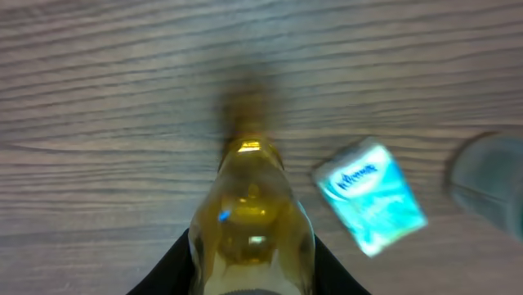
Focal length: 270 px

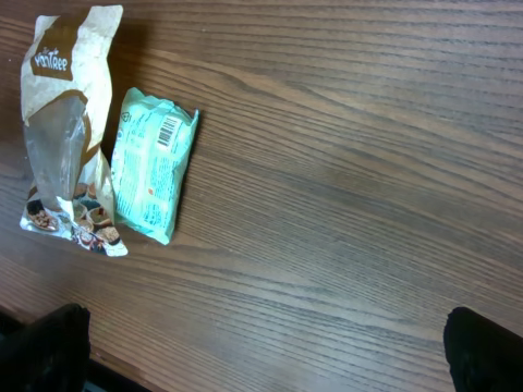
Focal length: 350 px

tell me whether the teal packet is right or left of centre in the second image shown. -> left
